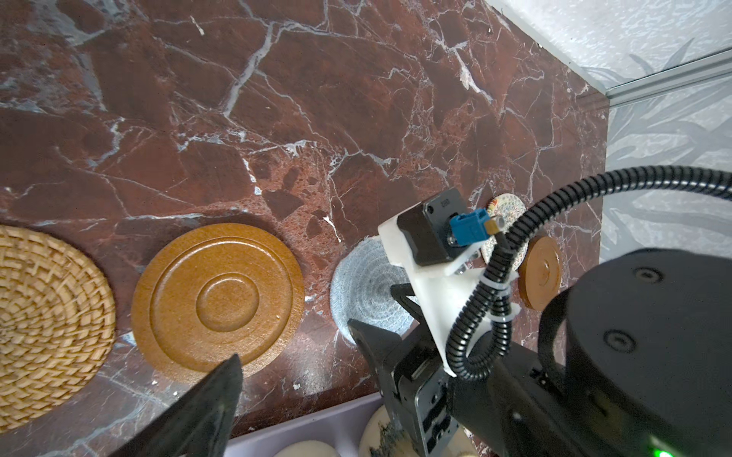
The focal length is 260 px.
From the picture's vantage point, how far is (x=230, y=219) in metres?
0.194

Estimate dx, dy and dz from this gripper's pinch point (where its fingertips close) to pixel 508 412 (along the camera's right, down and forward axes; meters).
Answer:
(0.048, 0.005, -0.011)

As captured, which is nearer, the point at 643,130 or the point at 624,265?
the point at 624,265

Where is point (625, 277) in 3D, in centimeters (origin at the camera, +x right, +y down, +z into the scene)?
(8.5, 1.5, 8.4)

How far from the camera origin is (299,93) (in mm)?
216

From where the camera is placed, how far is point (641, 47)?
0.451m

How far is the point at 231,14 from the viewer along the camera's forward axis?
19.0 cm

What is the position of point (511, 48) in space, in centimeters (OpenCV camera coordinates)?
(20.5, -23.5, 36.0)

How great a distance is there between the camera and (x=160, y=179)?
173 millimetres

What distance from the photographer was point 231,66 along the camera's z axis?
0.191 metres

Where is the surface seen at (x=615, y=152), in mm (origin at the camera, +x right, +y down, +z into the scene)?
(564, -159, 578)

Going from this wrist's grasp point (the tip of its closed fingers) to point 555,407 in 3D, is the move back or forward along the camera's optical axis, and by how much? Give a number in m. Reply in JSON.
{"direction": "back", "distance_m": 0.026}

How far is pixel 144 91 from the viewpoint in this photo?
0.167 meters

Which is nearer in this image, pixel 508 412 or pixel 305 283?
pixel 508 412

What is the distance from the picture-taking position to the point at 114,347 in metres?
0.164

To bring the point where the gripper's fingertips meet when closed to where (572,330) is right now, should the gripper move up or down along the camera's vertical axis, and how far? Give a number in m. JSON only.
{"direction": "up", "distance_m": 0.021}

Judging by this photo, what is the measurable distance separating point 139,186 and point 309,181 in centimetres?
11.4

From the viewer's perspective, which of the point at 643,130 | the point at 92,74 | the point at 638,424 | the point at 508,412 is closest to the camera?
the point at 638,424

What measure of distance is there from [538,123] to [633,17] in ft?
0.687

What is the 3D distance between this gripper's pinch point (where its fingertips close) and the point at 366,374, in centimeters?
18.7

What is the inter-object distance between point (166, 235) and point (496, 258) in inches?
8.03

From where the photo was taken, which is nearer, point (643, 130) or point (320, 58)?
point (320, 58)

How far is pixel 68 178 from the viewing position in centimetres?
15.1

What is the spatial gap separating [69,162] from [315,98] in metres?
0.166

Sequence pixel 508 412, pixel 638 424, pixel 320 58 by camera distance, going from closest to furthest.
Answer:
pixel 638 424, pixel 508 412, pixel 320 58

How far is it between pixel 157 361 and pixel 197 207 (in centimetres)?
9.7

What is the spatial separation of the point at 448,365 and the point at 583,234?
522 mm
